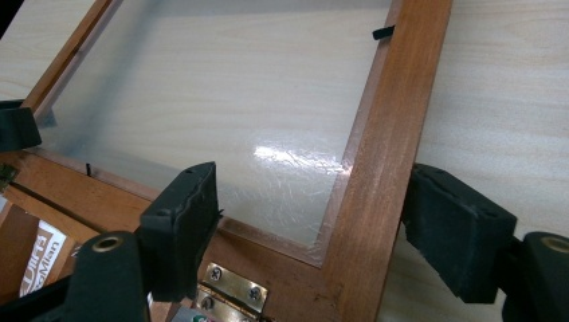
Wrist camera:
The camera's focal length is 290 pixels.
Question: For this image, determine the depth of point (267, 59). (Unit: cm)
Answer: 18.9

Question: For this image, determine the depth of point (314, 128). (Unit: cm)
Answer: 15.9

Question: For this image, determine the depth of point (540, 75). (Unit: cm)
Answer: 12.6

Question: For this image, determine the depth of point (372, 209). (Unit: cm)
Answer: 8.0

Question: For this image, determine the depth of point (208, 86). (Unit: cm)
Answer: 20.2

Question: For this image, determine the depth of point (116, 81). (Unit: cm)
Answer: 25.0

